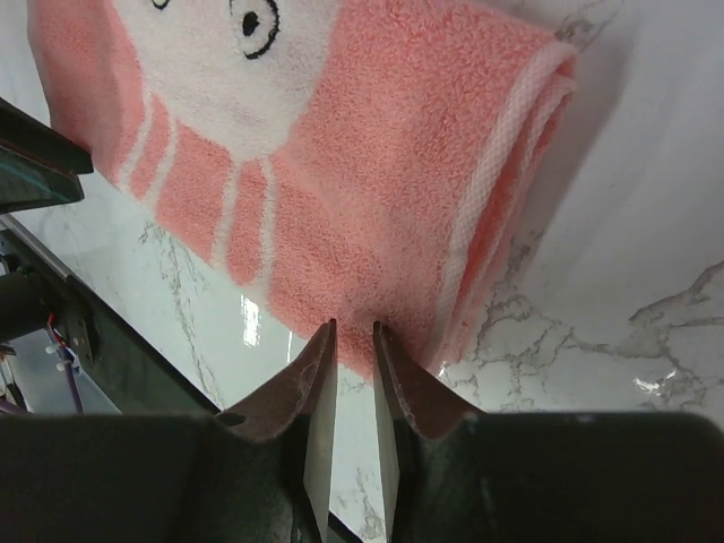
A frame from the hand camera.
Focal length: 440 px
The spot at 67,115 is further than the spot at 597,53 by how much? 129 millimetres.
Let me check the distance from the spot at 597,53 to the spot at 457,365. 104 millimetres.
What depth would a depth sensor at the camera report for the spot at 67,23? 202 millimetres.
